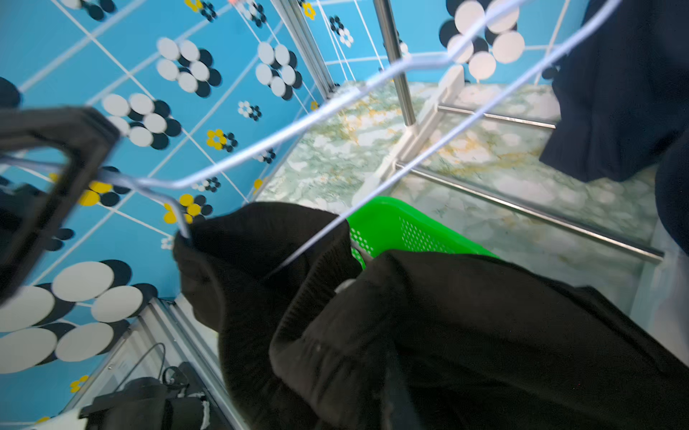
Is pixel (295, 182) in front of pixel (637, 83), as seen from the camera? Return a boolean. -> false
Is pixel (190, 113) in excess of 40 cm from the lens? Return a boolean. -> true
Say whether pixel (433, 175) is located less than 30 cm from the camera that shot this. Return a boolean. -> false
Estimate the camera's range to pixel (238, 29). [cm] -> 57.1 cm
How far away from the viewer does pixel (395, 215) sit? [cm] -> 34.9 cm
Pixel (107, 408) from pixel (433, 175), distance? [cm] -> 56.1 cm
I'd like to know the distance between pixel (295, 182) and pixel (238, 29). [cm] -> 36.4 cm
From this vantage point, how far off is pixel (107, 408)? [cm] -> 29.5 cm
